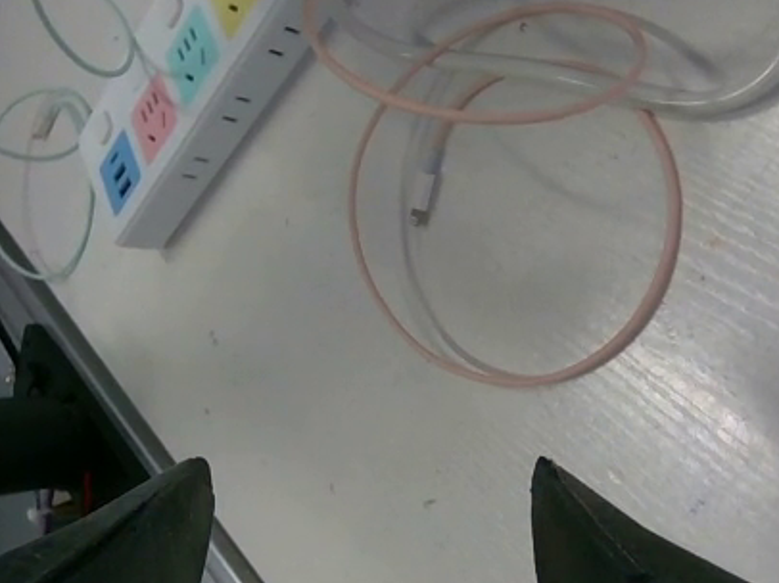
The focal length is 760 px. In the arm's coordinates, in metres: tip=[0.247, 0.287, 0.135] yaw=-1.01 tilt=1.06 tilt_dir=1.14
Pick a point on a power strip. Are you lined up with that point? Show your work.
Power strip: pixel (219, 29)
Spot straight below the gripper: (657, 430)
Offset right in the image ≈ -0.188 m
Offset up in the image ≈ 0.165 m
Image right, in the arm's axes = (cos(yaw), sin(yaw)) = (cos(-1.01), sin(-1.01)) = (0.532, -0.847)
Image up, in the arm's axes = (-sin(yaw), cos(yaw)) = (0.847, 0.532)
Move = offset right · image right + offset up · image up = -0.188 · (0.532, -0.847) + 0.165 · (0.847, 0.532) = (0.040, 0.247) m
Goal = tip + move = (0.247, 0.287) + (0.040, 0.247) = (0.287, 0.534) m
Length of the move = √(0.040² + 0.247²) = 0.250 m
Lined up (within 0.02 m)? 0.250 ≥ 0.02, so no
